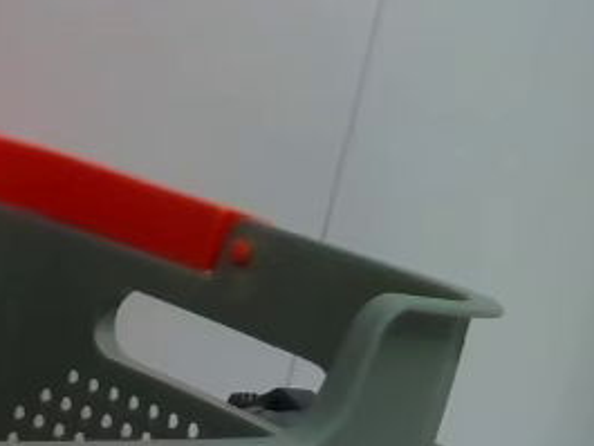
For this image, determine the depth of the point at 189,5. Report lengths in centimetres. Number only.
59.5
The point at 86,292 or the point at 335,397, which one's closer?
point at 335,397
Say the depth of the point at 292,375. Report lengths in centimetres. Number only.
70.1
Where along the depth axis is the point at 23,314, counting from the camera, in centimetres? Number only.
51.3
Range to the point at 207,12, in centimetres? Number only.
60.3
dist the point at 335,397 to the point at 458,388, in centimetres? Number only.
49.8
